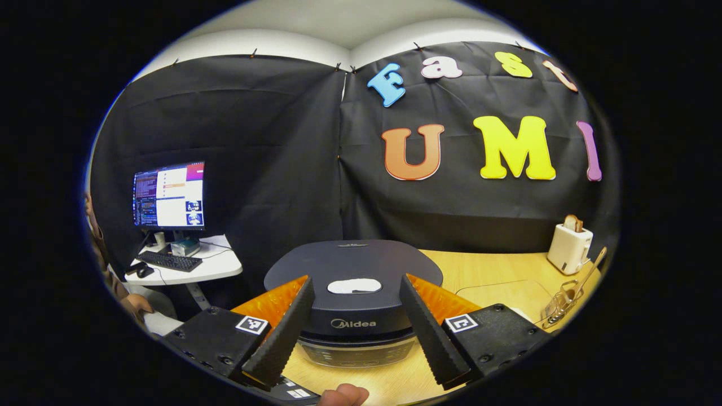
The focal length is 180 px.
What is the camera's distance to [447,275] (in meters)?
0.48

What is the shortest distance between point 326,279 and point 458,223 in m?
0.64

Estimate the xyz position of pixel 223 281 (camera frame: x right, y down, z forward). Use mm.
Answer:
(-611, 394, 576)

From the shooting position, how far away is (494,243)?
568mm

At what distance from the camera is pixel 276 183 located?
0.86 metres

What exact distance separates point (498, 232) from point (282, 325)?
76.2 cm

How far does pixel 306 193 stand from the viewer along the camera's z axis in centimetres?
93.6

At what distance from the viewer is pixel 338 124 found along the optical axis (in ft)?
3.27

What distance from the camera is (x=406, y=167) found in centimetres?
77.9

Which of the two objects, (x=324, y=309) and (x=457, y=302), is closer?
(x=457, y=302)

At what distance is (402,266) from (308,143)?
0.91 metres

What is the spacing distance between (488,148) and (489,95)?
0.924ft

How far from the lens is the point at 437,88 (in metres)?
0.63

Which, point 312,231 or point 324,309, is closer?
point 324,309

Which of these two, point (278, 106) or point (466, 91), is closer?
point (466, 91)

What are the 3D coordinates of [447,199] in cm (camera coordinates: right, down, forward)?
(35.8, -2.7, 66.7)

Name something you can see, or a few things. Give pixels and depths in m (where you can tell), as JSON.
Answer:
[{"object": "cooker", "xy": [352, 282], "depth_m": 0.171}, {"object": "side desk", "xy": [196, 274]}, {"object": "monitor", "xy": [168, 195]}]

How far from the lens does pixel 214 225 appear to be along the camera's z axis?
720 millimetres
